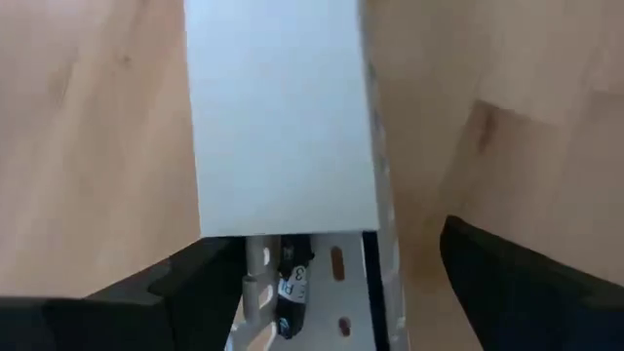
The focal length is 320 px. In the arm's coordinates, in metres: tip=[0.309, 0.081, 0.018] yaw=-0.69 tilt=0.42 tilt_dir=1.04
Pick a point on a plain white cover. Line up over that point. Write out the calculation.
Plain white cover: at (278, 79)
Where the gripper would land: (343, 229)
Error right in the image ≈ -0.017 m
Error up in the image ≈ 0.044 m
Image right, in the arm's axes = (cos(yaw), sin(yaw)) = (cos(-0.69), sin(-0.69)) = (0.771, -0.637)
Image up, in the arm's axes = (-sin(yaw), cos(yaw)) = (0.637, 0.771)
Move = error right * image right + error up * image up = -0.017 * (0.771, -0.637) + 0.044 * (0.637, 0.771) = (0.015, 0.045) m
Target = tip + move = (0.309, 0.081) + (0.015, 0.045) = (0.324, 0.126) m
Length of the move = sqrt(0.015^2 + 0.045^2) = 0.047 m
Already lined up (within 0.02 m)? 0.047 >= 0.02, so no
